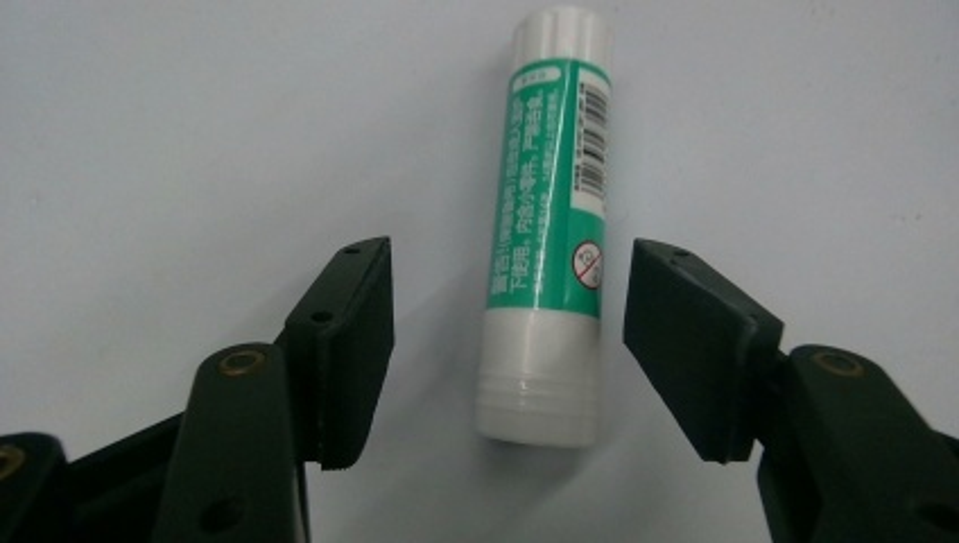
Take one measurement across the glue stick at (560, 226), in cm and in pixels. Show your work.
True size ≈ 2.2 cm
Opposite edges: (495, 224), (602, 228)
Apparent size = sqrt((602 - 495)^2 + (228 - 224)^2) = 107 px
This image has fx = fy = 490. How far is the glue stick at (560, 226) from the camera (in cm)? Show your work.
Depth = focal length * true size / apparent size = 490 * 2.2 / 107 = 10.1 cm
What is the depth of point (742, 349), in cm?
6.9
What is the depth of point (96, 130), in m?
0.133
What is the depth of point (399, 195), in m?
0.128
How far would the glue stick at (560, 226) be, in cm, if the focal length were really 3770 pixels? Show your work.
Depth = focal length * true size / apparent size = 3770 * 2.2 / 107 = 77.5 cm
